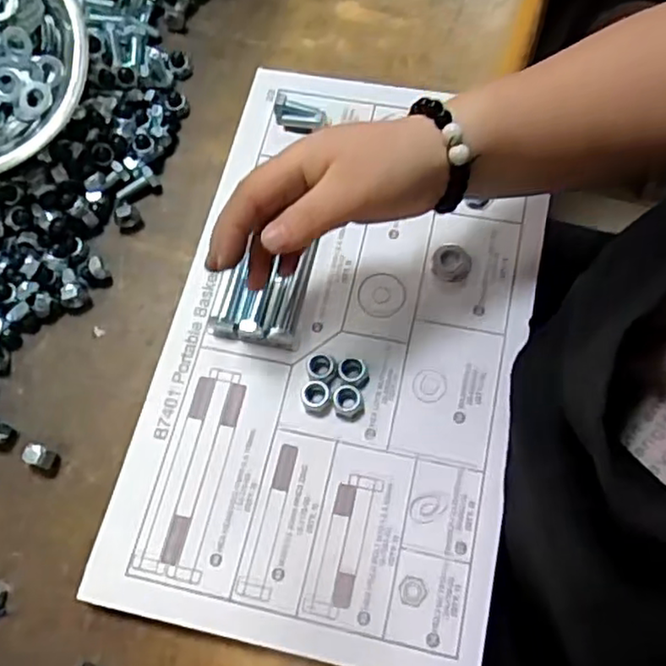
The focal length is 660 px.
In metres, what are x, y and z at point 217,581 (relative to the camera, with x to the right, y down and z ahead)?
(-0.065, 0.140, 0.374)

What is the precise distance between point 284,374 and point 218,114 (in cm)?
21.9

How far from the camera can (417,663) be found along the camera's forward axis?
35.2cm

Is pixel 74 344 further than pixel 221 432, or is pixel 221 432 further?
pixel 74 344

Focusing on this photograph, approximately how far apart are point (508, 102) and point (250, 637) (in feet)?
1.042

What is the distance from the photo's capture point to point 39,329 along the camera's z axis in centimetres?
45.2

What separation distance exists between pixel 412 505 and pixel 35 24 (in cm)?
40.2

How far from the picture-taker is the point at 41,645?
1.265 ft

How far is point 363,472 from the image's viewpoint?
1.287ft

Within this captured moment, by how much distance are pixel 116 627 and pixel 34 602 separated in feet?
0.176

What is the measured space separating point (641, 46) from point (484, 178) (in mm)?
108

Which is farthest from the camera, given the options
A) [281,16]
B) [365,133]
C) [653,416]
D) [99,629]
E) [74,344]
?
[281,16]

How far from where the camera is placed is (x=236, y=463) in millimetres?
398

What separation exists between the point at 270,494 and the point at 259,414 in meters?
0.049

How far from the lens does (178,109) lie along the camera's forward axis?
1.640 ft

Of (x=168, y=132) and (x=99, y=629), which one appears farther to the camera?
(x=168, y=132)

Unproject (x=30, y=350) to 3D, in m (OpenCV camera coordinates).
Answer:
(-0.204, 0.012, 0.448)

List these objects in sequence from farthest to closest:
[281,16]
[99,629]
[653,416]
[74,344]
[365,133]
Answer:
[281,16]
[74,344]
[99,629]
[365,133]
[653,416]

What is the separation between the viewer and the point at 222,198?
0.465 meters

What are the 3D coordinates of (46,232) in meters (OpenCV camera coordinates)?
(-0.193, -0.068, 0.449)

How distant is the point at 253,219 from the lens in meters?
0.333

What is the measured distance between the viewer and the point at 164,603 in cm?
37.2

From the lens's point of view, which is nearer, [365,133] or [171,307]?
[365,133]
